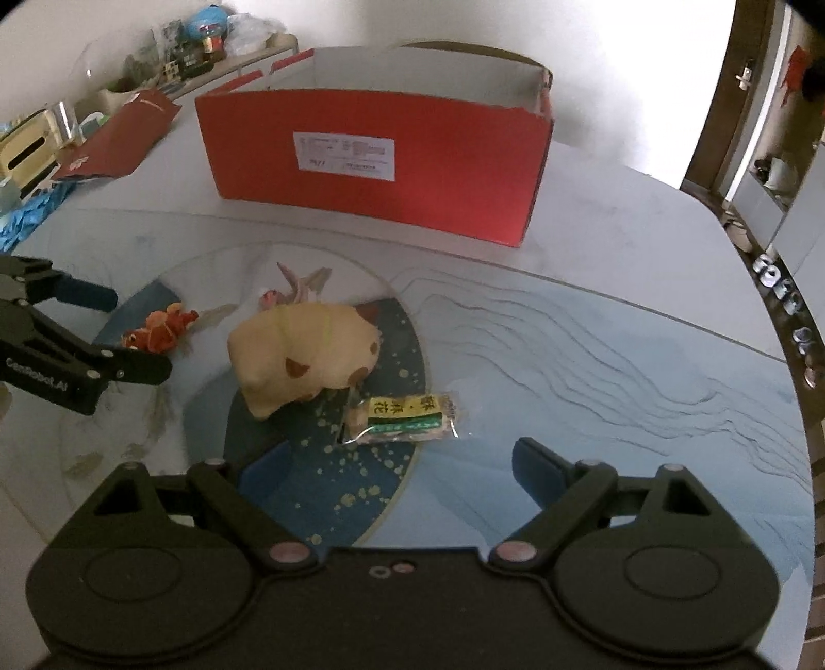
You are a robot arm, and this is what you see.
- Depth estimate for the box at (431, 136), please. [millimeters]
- 222 millimeters
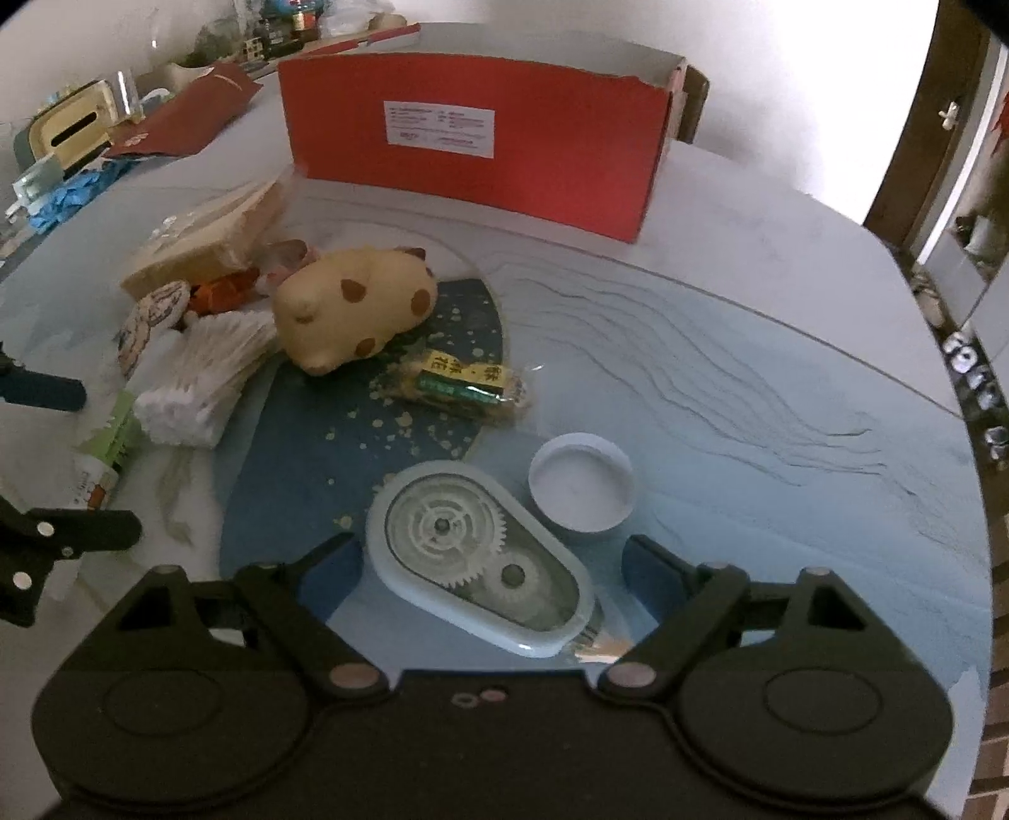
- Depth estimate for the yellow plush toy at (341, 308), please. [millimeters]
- 175 millimeters
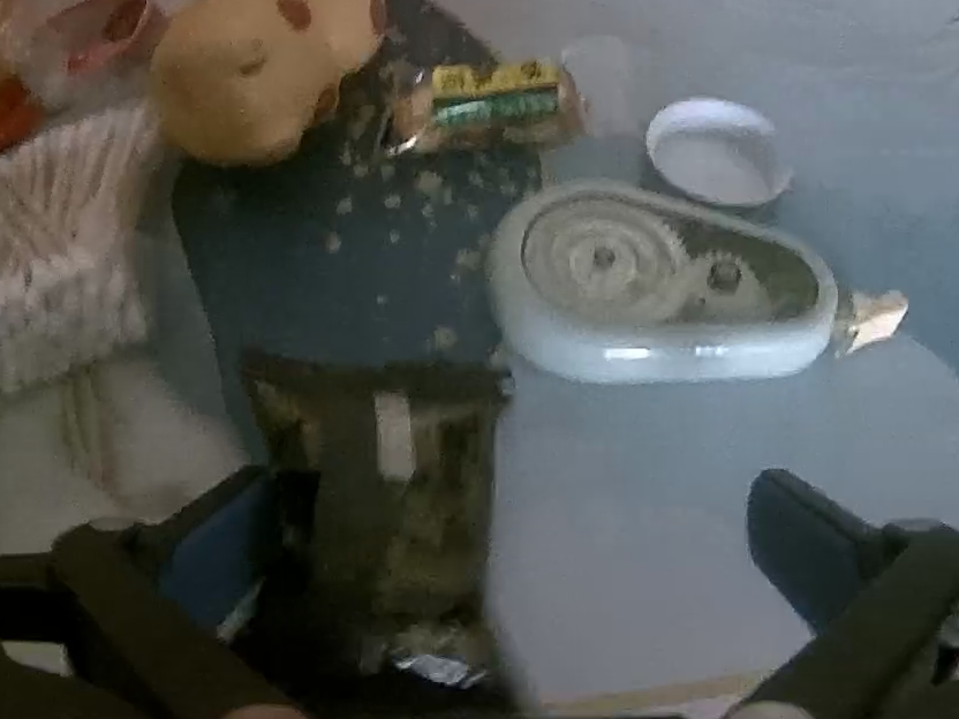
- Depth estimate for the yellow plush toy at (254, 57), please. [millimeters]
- 192 millimeters
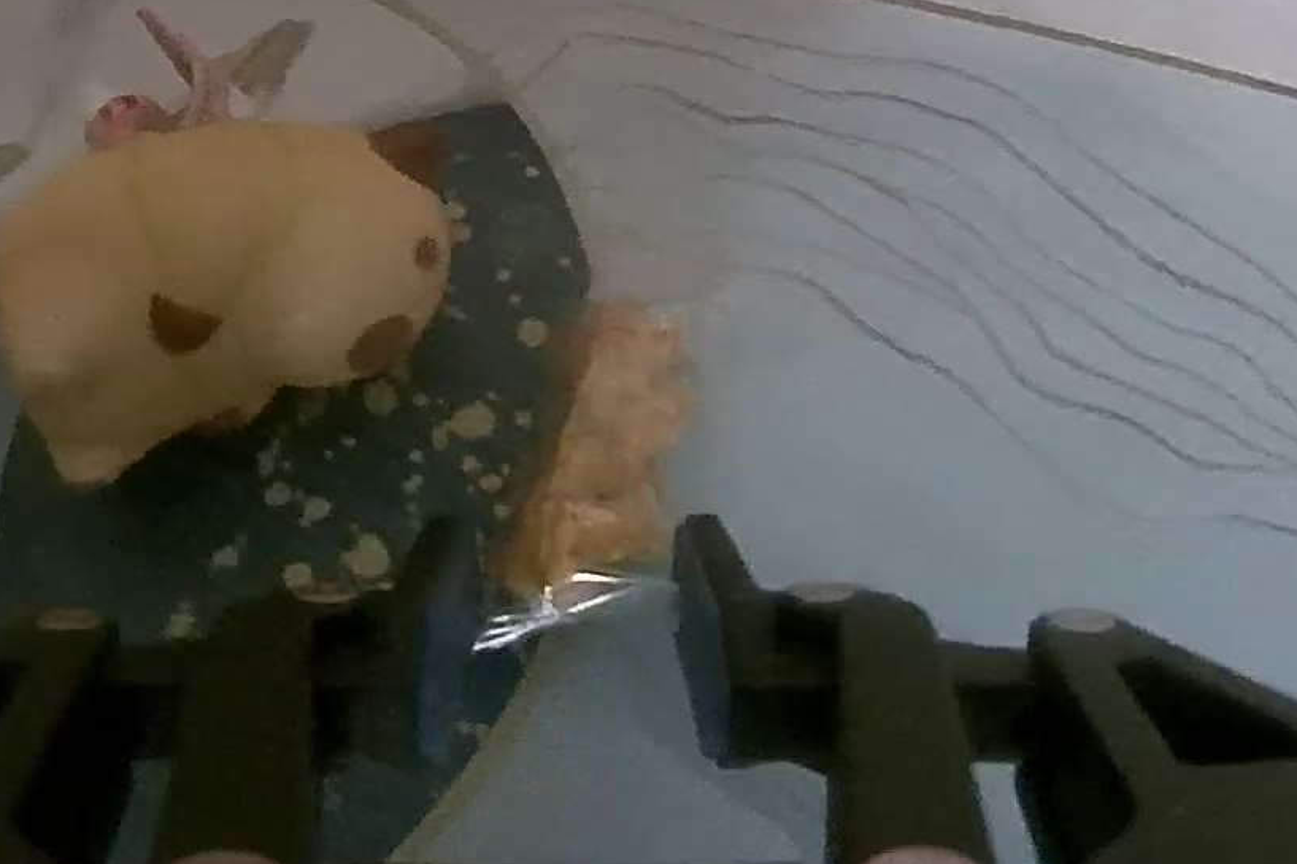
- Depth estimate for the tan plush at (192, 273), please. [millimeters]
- 164 millimeters
